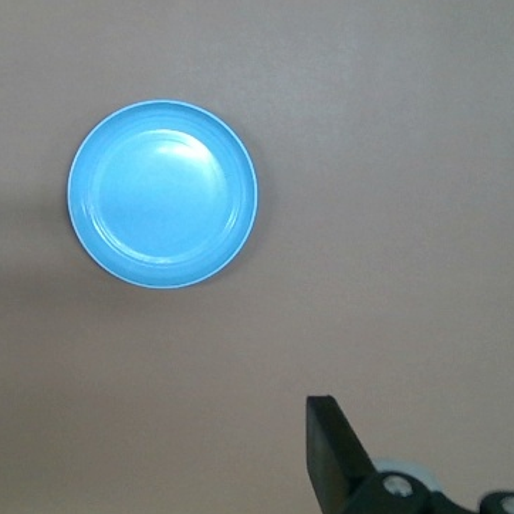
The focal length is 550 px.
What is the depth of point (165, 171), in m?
0.586
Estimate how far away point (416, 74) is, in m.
0.575
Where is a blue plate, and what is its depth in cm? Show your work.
Position in the image: (161, 193)
Edge pixels: (67, 194), (257, 194)
Span in the image = 257 - 67 = 190 px
Physical span ≈ 19.7 cm
Depth = focal length · physical span / span in the image = 550 · 19.7 / 190 = 57.0 cm
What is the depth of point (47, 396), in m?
0.624
